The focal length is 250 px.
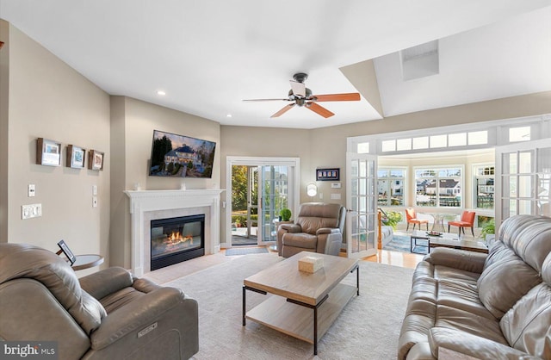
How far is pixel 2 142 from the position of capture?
210 centimetres

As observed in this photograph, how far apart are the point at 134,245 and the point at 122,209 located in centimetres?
57

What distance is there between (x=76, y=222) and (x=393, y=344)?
3.61m

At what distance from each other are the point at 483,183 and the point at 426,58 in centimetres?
535

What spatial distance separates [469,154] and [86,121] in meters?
9.13

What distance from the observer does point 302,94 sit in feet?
8.86

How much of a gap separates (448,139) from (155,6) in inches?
185

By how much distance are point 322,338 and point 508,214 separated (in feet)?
11.1

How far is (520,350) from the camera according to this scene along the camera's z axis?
1190 mm

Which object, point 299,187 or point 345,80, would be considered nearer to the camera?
point 345,80

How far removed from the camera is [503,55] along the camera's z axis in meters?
3.12

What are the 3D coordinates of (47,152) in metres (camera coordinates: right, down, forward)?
(-2.29, -0.28, 2.47)

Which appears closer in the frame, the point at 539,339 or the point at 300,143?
the point at 539,339

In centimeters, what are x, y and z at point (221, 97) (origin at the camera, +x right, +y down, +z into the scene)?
(-82, -125, 376)

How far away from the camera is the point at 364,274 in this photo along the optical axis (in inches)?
146

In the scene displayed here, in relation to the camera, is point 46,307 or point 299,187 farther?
point 299,187

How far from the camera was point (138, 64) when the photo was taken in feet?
9.02

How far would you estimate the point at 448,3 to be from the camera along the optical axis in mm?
1841

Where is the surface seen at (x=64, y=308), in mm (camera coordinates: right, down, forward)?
(-1018, 620, 1188)

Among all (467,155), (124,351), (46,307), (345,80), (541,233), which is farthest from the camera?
(467,155)

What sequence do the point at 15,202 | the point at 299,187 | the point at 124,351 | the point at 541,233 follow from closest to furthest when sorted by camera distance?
1. the point at 124,351
2. the point at 541,233
3. the point at 15,202
4. the point at 299,187

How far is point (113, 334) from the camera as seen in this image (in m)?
1.28

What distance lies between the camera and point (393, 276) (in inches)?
142
